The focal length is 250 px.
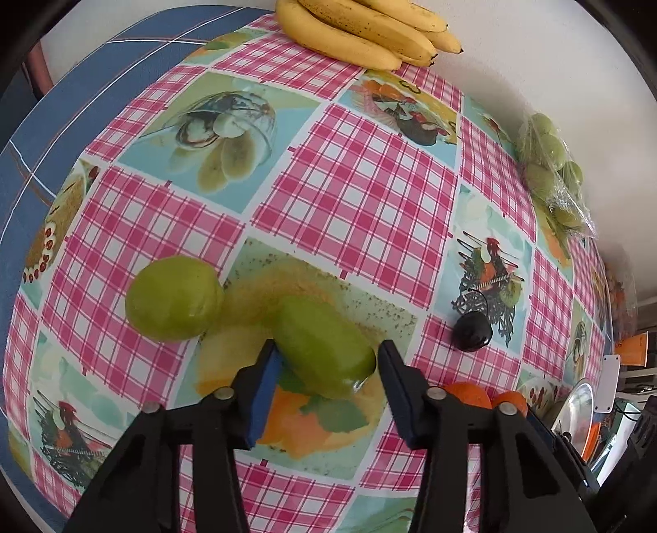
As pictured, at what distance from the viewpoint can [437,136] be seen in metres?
0.19

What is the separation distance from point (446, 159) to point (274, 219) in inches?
6.34

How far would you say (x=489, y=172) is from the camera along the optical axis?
0.666 ft

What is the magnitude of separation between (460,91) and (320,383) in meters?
0.39

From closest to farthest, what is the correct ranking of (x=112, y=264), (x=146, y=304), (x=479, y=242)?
1. (x=146, y=304)
2. (x=112, y=264)
3. (x=479, y=242)

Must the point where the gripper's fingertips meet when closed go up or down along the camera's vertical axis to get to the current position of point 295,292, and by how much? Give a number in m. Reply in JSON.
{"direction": "up", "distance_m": 0.029}

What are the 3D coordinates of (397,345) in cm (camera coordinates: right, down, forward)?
(4.2, 3.8, 14.5)

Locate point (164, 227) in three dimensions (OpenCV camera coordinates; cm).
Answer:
(-9.5, -3.2, 12.2)

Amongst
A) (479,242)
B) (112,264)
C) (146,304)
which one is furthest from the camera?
(479,242)

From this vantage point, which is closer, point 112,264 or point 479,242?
point 112,264

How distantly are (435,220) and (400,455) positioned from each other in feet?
0.54

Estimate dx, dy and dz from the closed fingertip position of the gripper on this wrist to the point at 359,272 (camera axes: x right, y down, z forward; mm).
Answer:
(19, -40, 16)

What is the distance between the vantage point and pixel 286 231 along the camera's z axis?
5.52 inches

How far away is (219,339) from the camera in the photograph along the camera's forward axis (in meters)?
0.12

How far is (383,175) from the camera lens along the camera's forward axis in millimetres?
164

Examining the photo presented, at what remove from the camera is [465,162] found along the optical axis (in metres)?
0.19

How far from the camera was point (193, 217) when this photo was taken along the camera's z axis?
12.8 centimetres

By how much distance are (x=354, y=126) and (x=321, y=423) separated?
0.671 feet

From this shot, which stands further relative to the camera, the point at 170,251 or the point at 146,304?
the point at 170,251

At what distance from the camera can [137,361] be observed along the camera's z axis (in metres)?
0.10

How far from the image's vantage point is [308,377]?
0.10 meters

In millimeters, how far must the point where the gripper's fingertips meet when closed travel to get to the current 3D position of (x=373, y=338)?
29

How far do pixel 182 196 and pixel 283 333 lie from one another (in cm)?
10.3

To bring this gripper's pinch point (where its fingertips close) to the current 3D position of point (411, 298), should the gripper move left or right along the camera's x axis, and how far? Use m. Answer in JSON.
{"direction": "right", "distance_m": 0.053}

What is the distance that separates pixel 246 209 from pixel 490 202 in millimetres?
210

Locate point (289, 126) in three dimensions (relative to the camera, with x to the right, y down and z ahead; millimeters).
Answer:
(-27, -111, 154)

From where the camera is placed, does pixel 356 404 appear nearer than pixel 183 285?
No
